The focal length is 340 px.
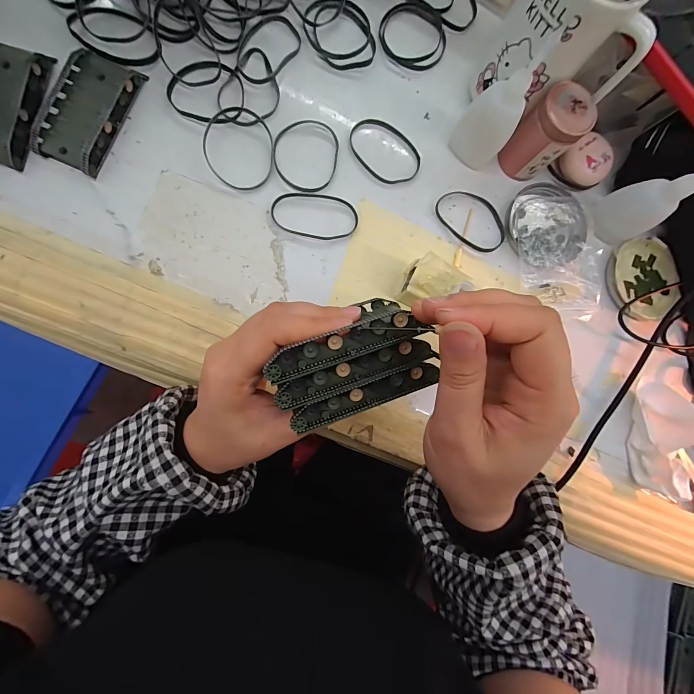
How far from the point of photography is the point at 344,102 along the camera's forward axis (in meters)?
0.300

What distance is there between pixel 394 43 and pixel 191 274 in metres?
0.283

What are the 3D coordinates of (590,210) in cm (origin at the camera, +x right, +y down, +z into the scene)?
(23.1, -12.9, 31.9)

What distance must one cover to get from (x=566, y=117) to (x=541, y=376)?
0.246 metres

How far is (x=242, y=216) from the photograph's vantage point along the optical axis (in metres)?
0.282

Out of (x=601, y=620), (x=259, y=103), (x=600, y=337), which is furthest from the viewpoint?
(x=601, y=620)

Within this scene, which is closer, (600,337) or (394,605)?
(600,337)

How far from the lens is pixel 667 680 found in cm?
46.8

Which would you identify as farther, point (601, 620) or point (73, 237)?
point (601, 620)

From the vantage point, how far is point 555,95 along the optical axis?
0.860 ft

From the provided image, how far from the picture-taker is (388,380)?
19.2 cm

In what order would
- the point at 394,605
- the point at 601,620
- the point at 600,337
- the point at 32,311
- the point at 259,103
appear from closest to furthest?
the point at 32,311, the point at 259,103, the point at 600,337, the point at 394,605, the point at 601,620

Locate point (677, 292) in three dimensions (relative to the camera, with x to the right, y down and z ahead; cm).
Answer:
(32.4, -5.3, 32.9)

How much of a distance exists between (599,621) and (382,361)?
0.590 meters

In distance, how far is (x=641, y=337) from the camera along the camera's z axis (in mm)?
322

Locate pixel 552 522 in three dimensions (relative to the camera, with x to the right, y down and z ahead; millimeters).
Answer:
(118, 101, 193)

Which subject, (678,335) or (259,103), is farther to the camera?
(678,335)

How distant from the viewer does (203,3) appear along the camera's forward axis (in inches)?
11.17

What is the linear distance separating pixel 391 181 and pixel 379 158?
2.2 cm

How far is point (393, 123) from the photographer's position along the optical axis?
30.7cm

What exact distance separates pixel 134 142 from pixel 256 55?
13.0cm

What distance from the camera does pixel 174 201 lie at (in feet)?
0.905

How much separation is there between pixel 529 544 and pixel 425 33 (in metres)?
0.424
